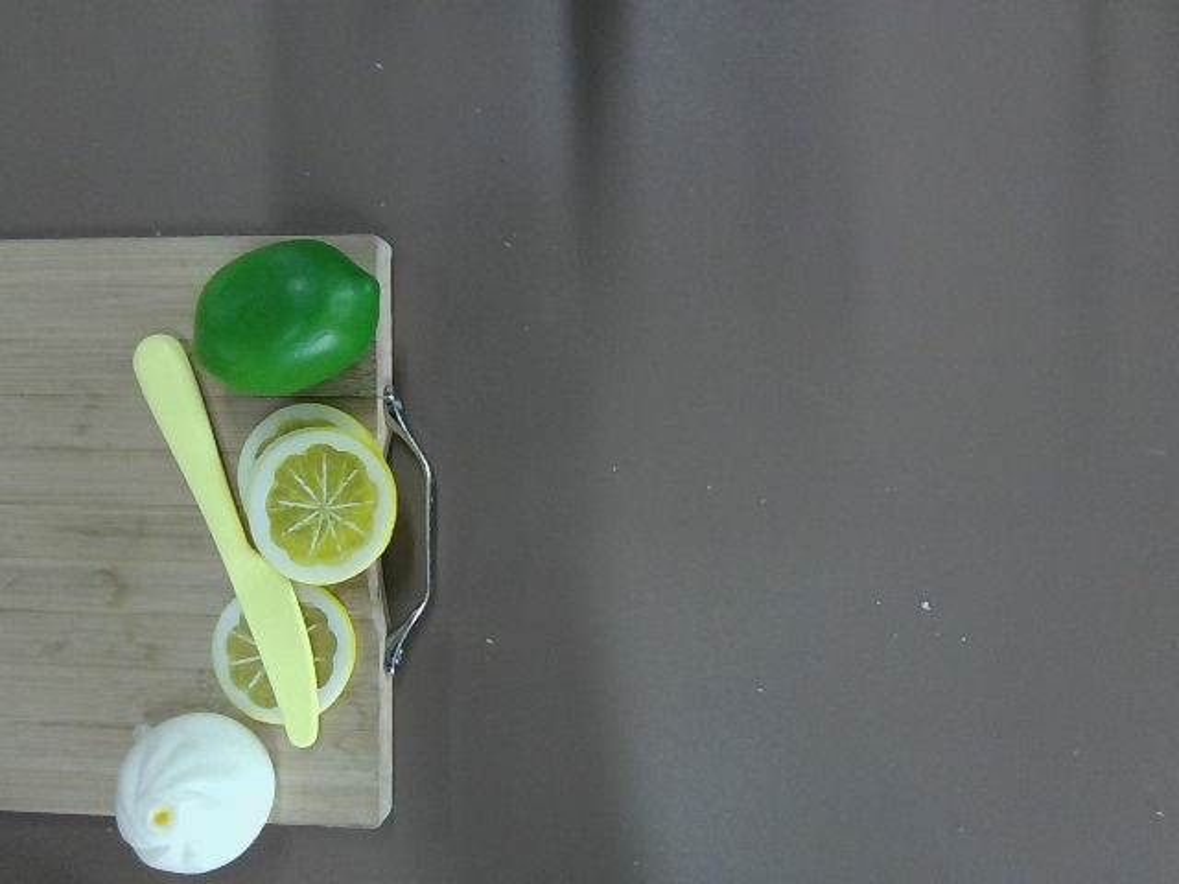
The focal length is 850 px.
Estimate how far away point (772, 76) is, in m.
0.341
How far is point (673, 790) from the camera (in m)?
0.350
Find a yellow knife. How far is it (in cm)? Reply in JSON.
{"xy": [170, 387], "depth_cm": 33.7}
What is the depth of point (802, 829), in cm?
34.6
